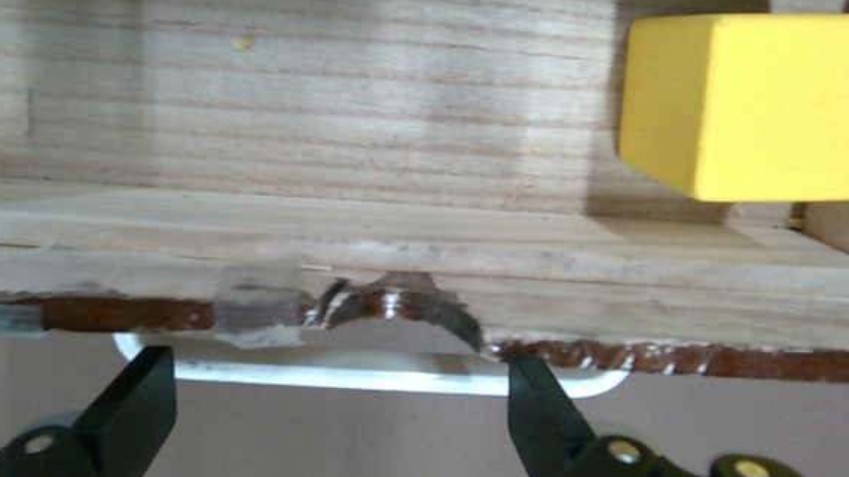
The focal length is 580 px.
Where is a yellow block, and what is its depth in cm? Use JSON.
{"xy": [735, 116], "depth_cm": 14.8}
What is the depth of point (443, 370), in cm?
18.3
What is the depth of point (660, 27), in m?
0.17
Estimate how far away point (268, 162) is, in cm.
19.8
